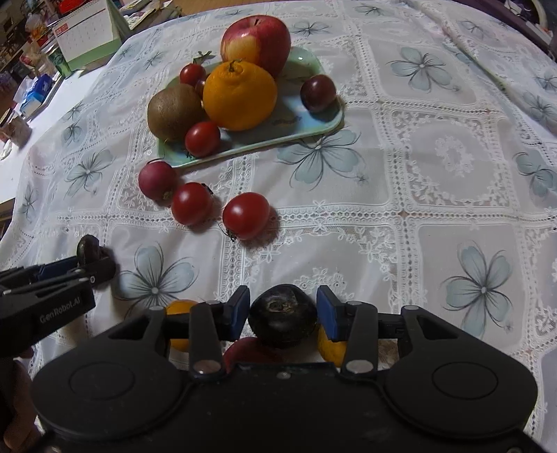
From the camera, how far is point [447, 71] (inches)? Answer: The distance between the lens and point [447, 71] is 8.9 in.
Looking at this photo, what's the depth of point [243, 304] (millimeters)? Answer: Along the camera's viewing axis, point [243, 304] is 123 mm out.
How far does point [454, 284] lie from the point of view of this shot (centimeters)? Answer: The camera is separated from point [454, 284] by 16.5 cm.
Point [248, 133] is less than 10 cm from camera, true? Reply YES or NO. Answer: NO.
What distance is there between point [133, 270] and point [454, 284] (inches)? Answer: The distance of point [133, 270] from point [454, 284] is about 10.2 in.
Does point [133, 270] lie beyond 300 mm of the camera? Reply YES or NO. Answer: NO.
